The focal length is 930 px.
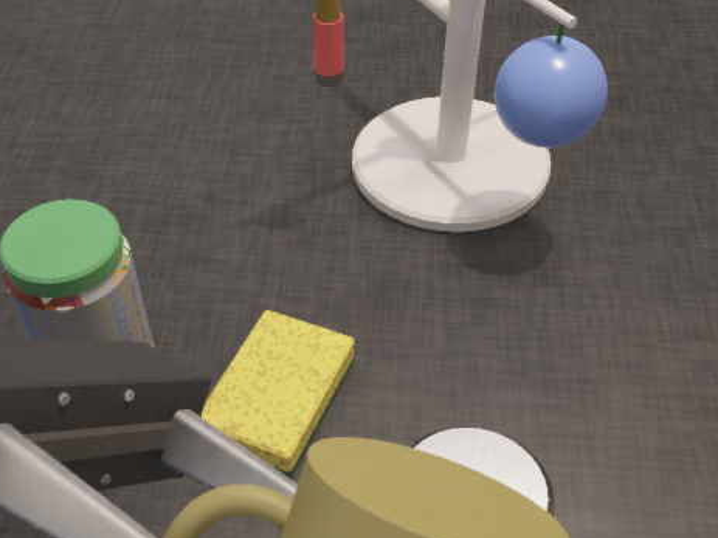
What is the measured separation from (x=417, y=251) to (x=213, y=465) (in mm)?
314

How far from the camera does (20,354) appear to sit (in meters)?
0.359

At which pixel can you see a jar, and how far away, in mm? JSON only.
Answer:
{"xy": [73, 275], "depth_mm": 481}

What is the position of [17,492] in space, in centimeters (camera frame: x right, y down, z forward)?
(-11.3, 7.4, 29.9)

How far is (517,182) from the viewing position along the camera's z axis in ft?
2.265

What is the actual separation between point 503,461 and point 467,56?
0.928ft

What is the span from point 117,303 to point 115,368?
0.134 m

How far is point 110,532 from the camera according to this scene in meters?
0.280

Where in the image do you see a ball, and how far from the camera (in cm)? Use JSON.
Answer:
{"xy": [551, 92], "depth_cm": 55.3}

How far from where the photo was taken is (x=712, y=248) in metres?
0.664

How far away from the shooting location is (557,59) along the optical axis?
1.822ft

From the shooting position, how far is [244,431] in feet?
1.715

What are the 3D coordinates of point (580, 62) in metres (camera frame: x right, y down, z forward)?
(0.128, -0.119, 0.557)

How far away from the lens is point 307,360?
1.836 ft

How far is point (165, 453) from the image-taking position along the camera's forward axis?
1.284 ft
